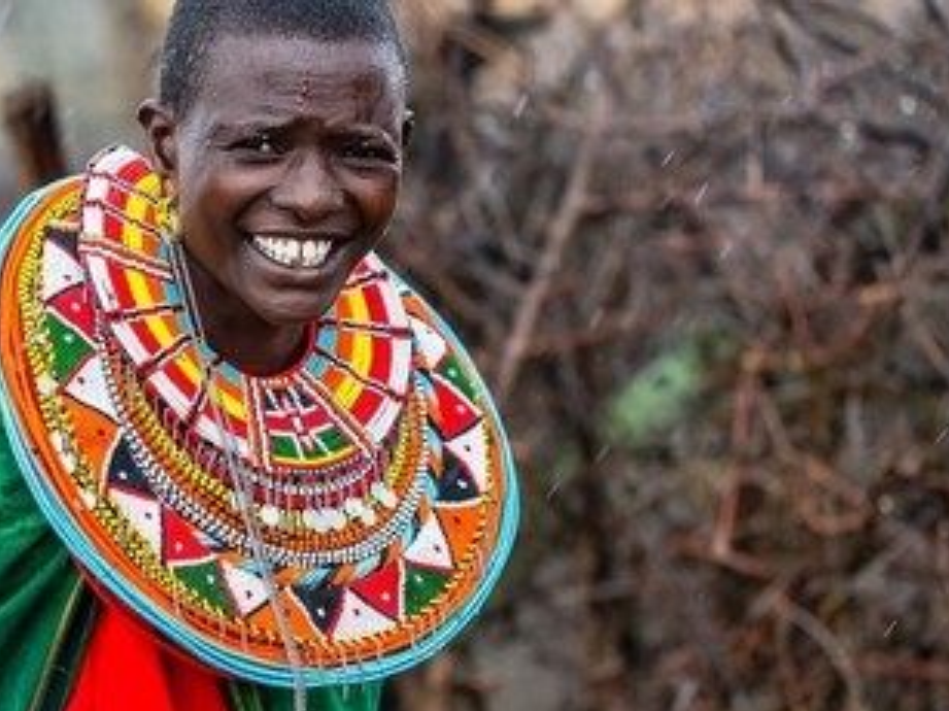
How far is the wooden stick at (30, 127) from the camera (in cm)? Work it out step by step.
Edges: (24, 80), (42, 185)
Actual size: about 17.6 cm
Apparent size = sqrt((42 - 24)^2 + (185 - 80)^2) = 107 px
Focal length: about 5900 px
Depth = focal length * actual size / apparent size = 5900 * 17.6 / 107 = 970.5 cm
